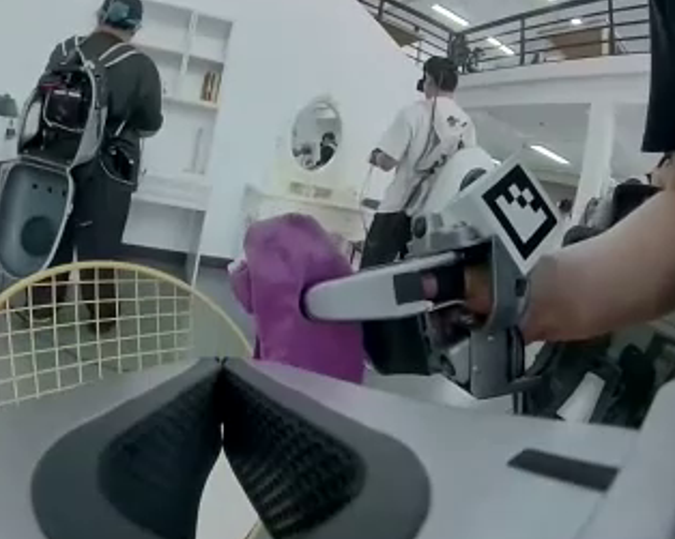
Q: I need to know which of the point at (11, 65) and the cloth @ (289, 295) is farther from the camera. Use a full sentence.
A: Comparing how far the point at (11, 65) and the cloth @ (289, 295) are from the camera, the farther is the point at (11, 65).
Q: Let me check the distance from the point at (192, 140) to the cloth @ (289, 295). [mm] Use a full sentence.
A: A straight line from the point at (192, 140) to the cloth @ (289, 295) would be 2220 millimetres long.
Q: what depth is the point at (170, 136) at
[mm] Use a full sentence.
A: The estimated depth of the point at (170, 136) from the camera is 1910 millimetres.
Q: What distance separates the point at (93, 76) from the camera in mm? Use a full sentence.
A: The point at (93, 76) sits 802 millimetres from the camera.
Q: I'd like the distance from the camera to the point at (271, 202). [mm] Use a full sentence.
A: The camera sees the point at (271, 202) at a depth of 2107 millimetres.
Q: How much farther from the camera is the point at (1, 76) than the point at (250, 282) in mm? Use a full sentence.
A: The range offset of the point at (1, 76) beyond the point at (250, 282) is 952 millimetres.
